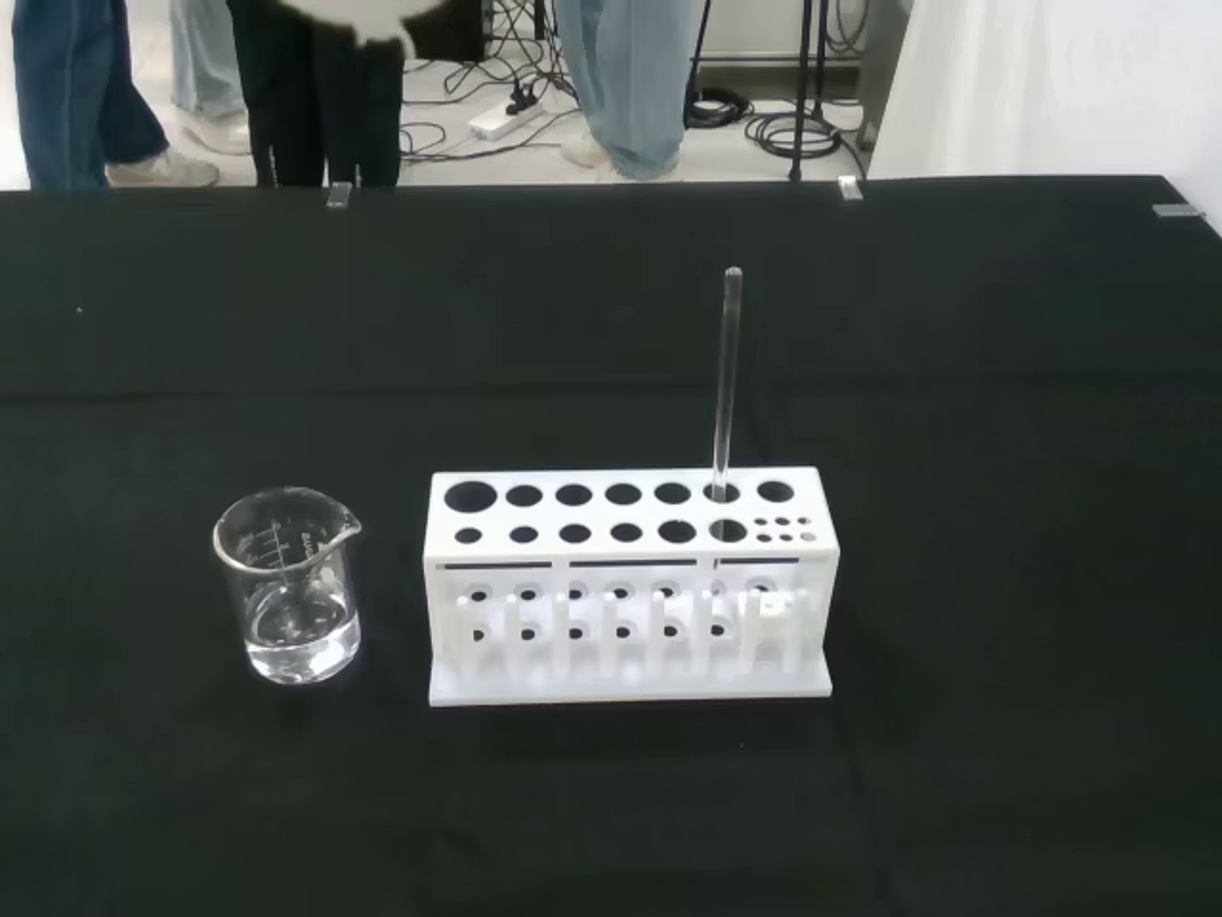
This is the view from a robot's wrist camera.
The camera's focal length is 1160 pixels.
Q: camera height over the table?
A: 531 mm
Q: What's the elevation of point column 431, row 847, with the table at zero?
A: 0 mm
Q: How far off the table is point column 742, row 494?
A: 88 mm
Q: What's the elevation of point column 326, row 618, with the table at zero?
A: 40 mm
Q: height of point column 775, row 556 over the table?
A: 85 mm
